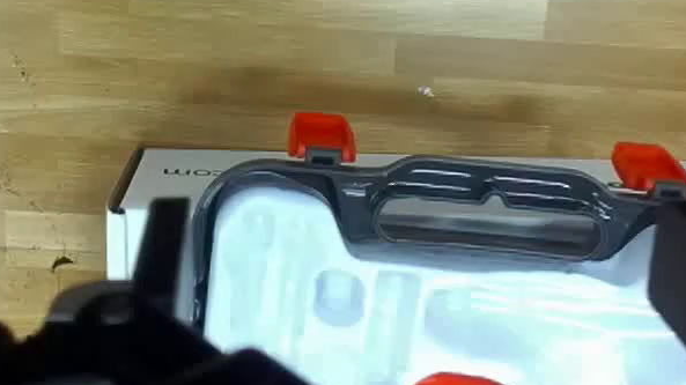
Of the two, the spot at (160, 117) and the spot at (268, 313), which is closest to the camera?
The spot at (268, 313).

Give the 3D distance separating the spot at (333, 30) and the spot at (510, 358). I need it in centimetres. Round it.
About 22 cm.

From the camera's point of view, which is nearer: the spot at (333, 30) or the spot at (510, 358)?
The spot at (510, 358).

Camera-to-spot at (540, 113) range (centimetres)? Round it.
About 56 cm.

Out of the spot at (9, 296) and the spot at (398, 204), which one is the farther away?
The spot at (9, 296).

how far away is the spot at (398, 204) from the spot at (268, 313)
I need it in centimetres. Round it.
About 8 cm.

